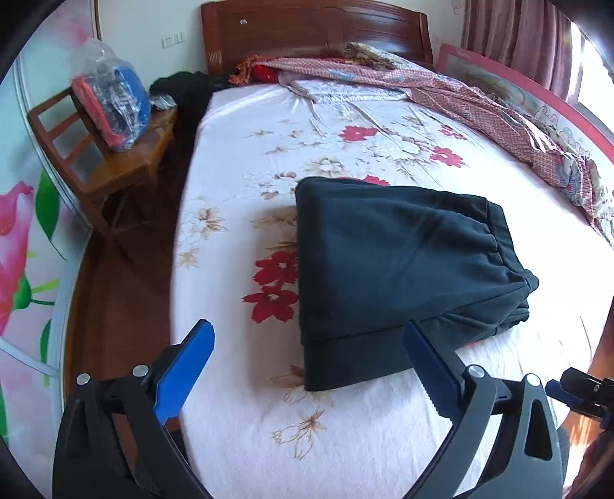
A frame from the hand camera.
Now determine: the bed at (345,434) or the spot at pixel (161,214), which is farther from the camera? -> spot at pixel (161,214)
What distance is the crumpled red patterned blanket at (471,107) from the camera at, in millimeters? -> 642
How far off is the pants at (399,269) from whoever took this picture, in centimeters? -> 22.1
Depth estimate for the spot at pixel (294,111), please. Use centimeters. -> 64.5
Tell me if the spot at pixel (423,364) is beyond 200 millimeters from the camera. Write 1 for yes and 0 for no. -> 0
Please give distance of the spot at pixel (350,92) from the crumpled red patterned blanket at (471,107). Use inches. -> 20.2
